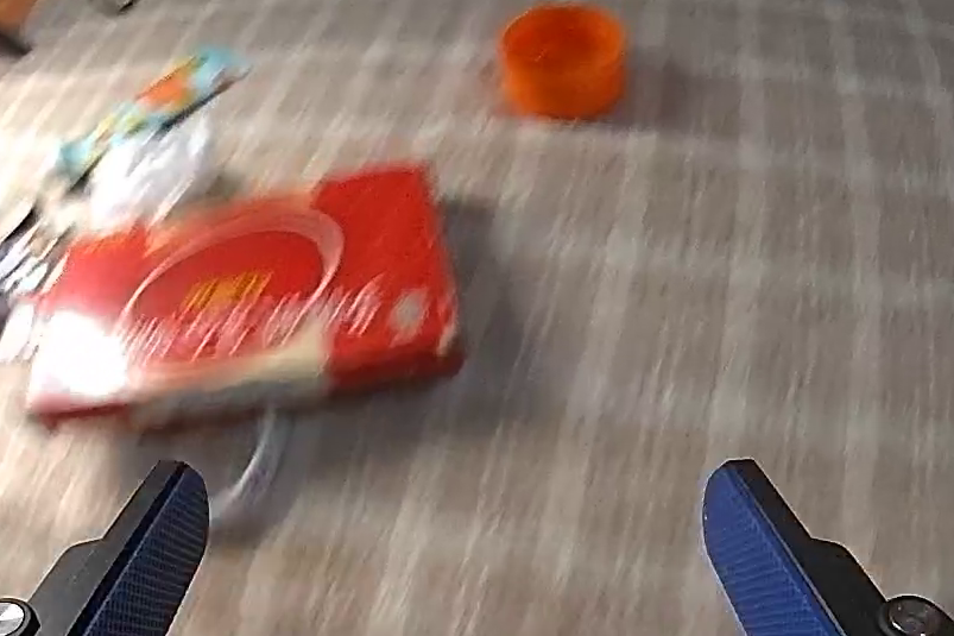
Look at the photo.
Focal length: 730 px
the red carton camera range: 8.5 inches
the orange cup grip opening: 1.9 inches
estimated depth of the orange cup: 10.8 inches
